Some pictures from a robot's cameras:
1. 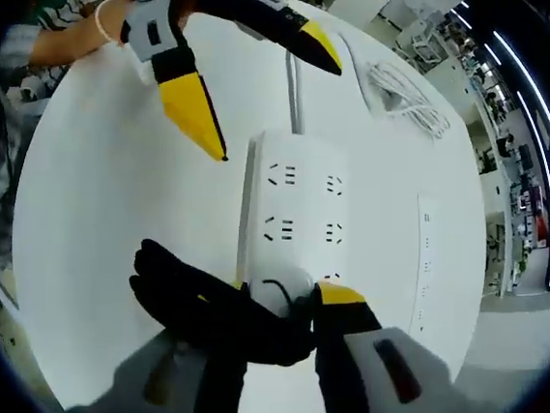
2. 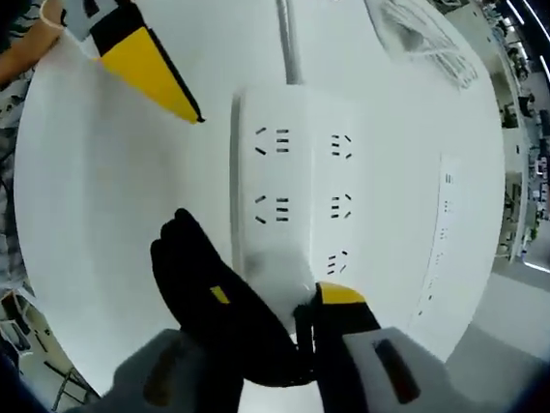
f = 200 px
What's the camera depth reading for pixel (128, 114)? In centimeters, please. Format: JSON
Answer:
{"result_cm": 12.6}
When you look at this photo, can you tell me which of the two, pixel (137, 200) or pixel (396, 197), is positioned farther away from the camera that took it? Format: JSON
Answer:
{"result": "pixel (396, 197)"}
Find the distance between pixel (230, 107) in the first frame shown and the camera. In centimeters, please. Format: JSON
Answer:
{"result_cm": 20.1}
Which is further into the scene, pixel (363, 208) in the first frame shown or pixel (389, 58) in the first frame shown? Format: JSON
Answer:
{"result": "pixel (389, 58) in the first frame shown"}
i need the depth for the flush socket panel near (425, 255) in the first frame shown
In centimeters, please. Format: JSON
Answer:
{"result_cm": 26.7}
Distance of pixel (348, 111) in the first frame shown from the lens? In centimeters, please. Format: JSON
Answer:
{"result_cm": 25.6}
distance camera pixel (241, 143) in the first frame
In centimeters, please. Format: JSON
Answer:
{"result_cm": 19.9}
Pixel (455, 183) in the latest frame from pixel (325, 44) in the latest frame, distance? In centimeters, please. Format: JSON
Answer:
{"result_cm": 28.2}
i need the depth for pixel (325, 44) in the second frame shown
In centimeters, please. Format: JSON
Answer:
{"result_cm": 16.0}
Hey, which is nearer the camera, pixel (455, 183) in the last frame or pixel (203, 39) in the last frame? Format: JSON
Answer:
{"result": "pixel (203, 39) in the last frame"}
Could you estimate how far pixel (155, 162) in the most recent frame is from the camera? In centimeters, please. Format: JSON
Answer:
{"result_cm": 13.9}
